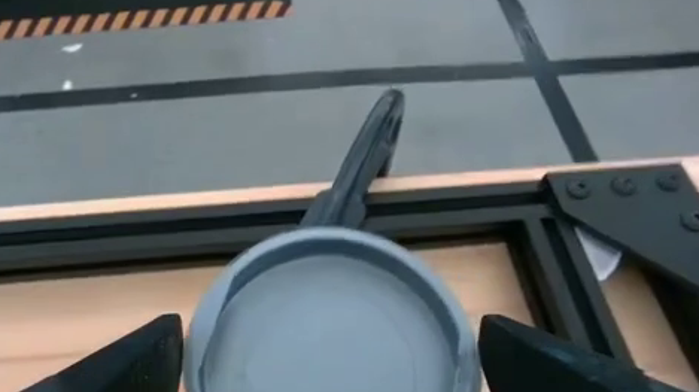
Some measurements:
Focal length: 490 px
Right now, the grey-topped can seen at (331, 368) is 9 millimeters from the gripper tips.
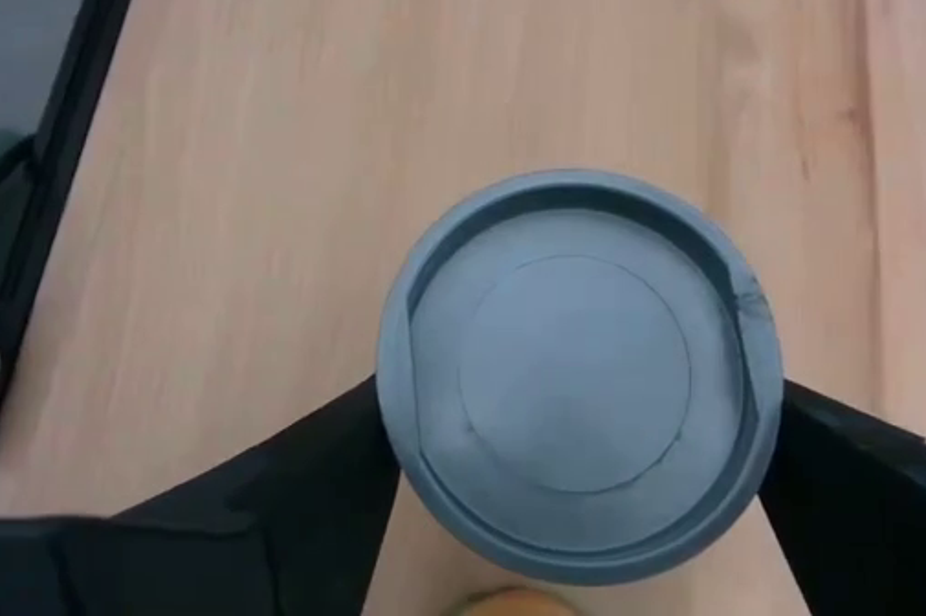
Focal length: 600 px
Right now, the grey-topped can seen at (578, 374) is 9 millimeters from the gripper tips.
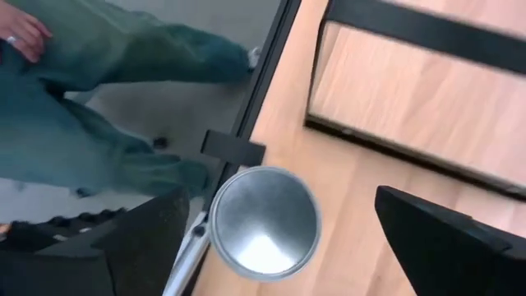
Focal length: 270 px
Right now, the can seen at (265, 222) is 63 millimeters from the gripper tips.
